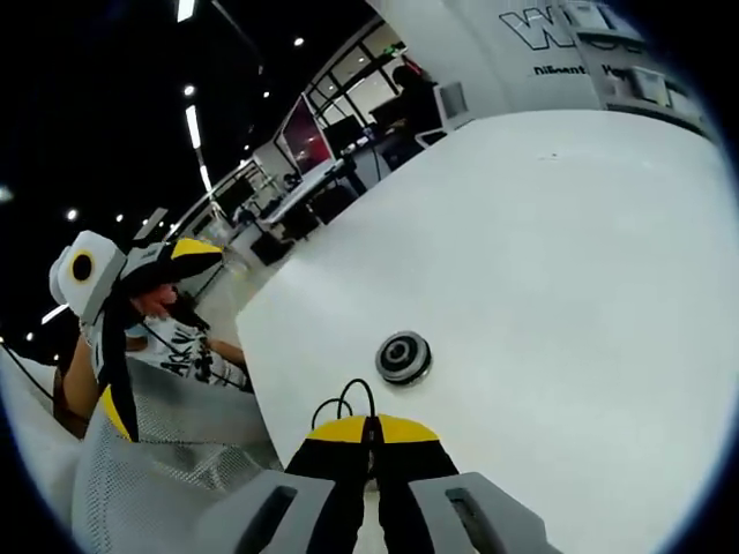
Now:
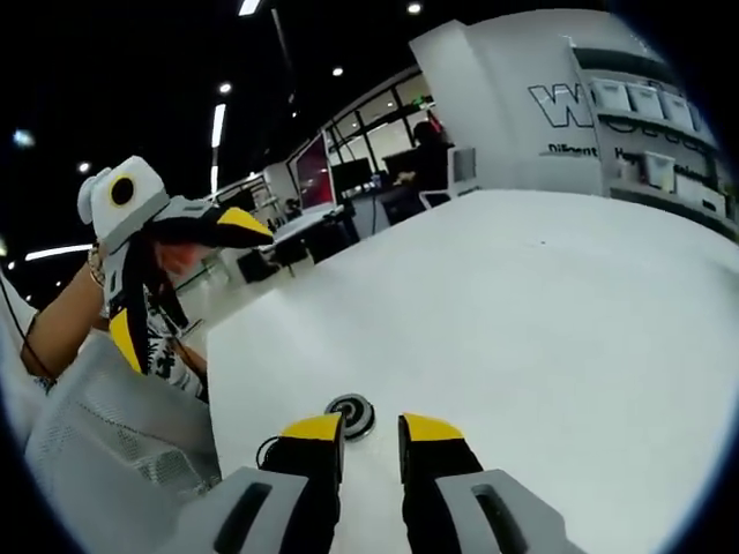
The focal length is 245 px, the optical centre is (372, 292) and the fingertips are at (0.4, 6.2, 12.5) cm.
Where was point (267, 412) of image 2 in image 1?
[312, 381]
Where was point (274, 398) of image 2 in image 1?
[317, 364]
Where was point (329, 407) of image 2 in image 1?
[378, 355]
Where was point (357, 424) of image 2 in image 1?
[412, 365]
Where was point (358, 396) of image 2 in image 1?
[410, 333]
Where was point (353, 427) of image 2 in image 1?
[408, 369]
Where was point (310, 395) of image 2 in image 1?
[352, 350]
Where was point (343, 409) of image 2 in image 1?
[395, 351]
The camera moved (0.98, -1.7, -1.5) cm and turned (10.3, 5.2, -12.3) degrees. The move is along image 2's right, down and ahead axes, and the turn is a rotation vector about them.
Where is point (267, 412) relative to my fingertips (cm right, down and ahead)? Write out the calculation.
In image 1: (312, 381)
Lens distortion: too large to triangulate
Depth ≈ 22.6 cm
Right of the camera ≈ -11.5 cm
Down from the camera ≈ 13.1 cm
From the fingertips = (right, down, depth) − fingertips = (-11.5, 13.1, 22.6) − (0.4, 6.2, 12.5) = (-11.9, 6.9, 10.1) cm
If I closed now, would that point be between the fingertips? no
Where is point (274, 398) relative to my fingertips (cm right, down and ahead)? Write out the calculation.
In image 1: (317, 364)
Lens distortion: too large to triangulate
Depth ≈ 24.3 cm
Right of the camera ≈ -11.2 cm
Down from the camera ≈ 12.1 cm
From the fingertips = (right, down, depth) − fingertips = (-11.2, 12.1, 24.3) − (0.4, 6.2, 12.5) = (-11.6, 5.9, 11.8) cm
If I closed now, would that point be between the fingertips? no
